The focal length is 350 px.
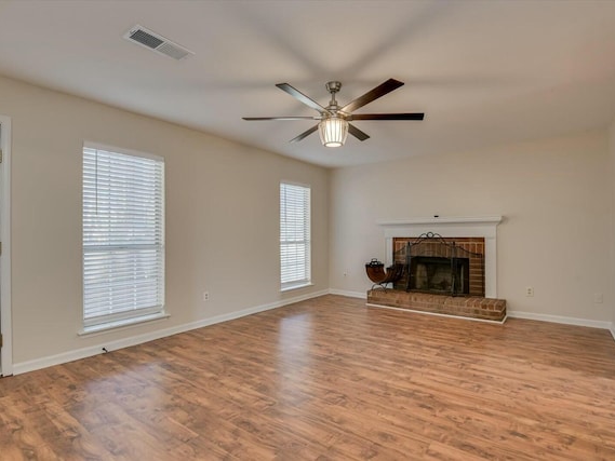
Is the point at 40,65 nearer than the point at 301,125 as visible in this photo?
Yes

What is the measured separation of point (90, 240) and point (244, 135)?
2.23m

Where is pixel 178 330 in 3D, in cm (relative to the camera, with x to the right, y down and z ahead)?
(-158, 124, 428)

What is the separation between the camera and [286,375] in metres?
2.99

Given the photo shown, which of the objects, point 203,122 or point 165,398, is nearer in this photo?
point 165,398

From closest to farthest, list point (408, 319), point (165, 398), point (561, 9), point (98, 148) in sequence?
point (561, 9)
point (165, 398)
point (98, 148)
point (408, 319)

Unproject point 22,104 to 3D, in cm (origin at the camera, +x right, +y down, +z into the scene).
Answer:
(-252, -112, 309)

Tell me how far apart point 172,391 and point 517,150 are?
5.27 meters

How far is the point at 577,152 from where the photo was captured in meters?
4.60

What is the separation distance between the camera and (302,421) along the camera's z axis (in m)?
2.26

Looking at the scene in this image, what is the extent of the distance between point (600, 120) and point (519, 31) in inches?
107

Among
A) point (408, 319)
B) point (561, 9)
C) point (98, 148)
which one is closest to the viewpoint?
point (561, 9)

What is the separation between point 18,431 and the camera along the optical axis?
2174mm

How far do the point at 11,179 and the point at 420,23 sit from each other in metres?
3.48

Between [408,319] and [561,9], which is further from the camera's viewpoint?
[408,319]

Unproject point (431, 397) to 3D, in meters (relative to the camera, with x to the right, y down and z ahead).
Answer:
(0.92, 1.24, 2.56)

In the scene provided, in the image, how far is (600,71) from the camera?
279 cm

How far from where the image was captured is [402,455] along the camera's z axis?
1915 mm

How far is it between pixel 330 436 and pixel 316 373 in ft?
3.11

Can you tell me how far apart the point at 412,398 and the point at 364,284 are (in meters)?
4.00

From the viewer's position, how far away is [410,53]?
8.22ft

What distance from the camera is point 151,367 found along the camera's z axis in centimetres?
319

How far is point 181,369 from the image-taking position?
3130 mm
